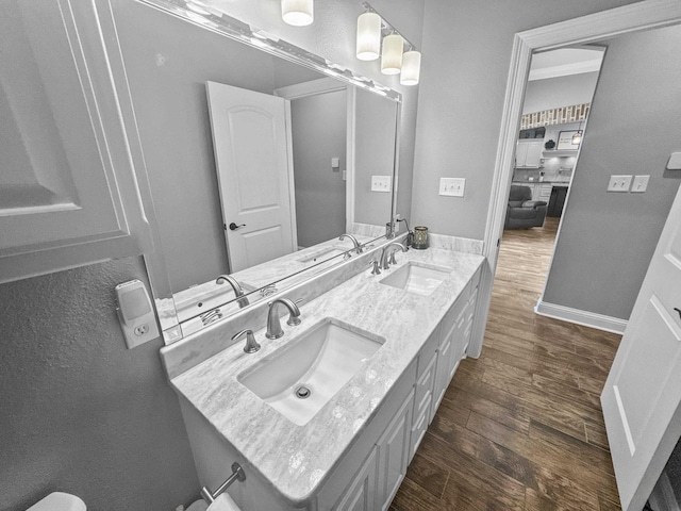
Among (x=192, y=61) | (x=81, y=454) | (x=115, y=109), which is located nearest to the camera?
(x=115, y=109)

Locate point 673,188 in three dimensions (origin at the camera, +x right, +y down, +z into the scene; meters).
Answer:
(2.40, -0.48, 2.03)

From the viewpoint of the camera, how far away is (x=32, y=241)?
36 cm

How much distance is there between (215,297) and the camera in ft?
3.09

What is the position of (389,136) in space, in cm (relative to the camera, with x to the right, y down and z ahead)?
(31, -74, 175)

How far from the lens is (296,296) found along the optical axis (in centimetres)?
119

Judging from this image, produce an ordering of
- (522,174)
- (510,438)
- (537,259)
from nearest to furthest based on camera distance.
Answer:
1. (510,438)
2. (537,259)
3. (522,174)

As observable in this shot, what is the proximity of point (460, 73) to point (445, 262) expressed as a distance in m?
1.17

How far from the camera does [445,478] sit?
1.33 meters

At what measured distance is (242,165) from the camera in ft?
3.18

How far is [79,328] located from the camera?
24.5 inches

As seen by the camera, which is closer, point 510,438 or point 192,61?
point 192,61

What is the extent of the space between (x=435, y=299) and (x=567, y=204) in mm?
2017

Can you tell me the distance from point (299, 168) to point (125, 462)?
1.09m

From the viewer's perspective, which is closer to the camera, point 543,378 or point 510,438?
point 510,438

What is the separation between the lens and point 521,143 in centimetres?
729

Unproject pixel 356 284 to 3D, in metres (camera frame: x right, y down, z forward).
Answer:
(0.09, 0.15, 1.45)

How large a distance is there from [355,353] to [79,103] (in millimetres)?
1008

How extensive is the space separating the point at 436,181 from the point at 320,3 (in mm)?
1253

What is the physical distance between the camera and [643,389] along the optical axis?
49.0 inches

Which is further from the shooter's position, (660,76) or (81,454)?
(660,76)

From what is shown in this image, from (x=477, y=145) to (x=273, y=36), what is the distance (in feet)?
4.56

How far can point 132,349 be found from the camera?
72 centimetres
